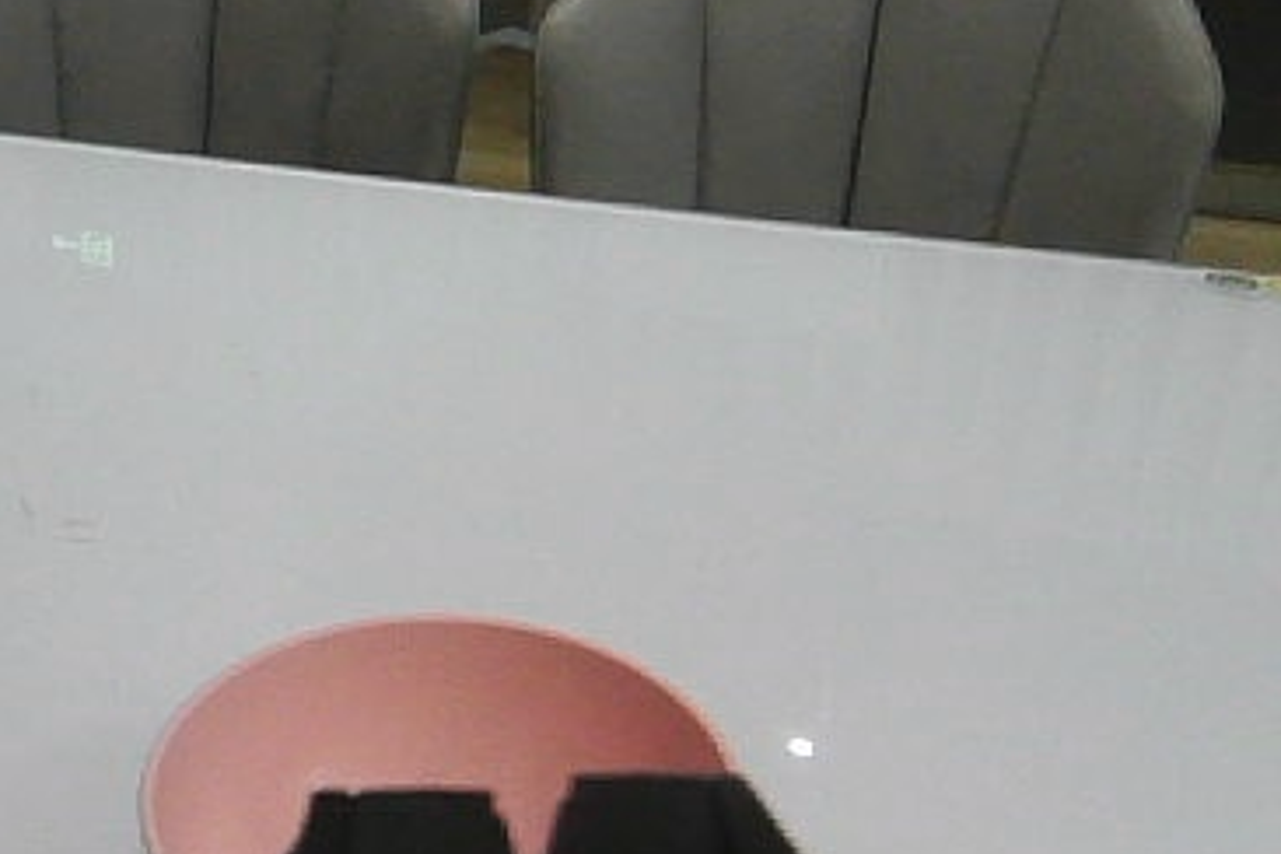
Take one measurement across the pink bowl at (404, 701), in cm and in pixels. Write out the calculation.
Actual size ≈ 13.3 cm
Edge pixels: (149, 839), (679, 696)
Size in the image = √((679 − 149)² + (839 − 696)²) = 549 px
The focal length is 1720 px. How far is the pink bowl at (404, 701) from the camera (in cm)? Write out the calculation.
Depth = focal length × actual size ÷ size in the image = 1720 × 13.3 ÷ 549 = 41.7 cm
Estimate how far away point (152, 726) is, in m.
0.501
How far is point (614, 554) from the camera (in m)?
0.602
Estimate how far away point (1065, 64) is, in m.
1.242
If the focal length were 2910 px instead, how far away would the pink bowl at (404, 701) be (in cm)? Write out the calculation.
Depth = focal length × actual size ÷ size in the image = 2910 × 13.3 ÷ 549 = 70.5 cm
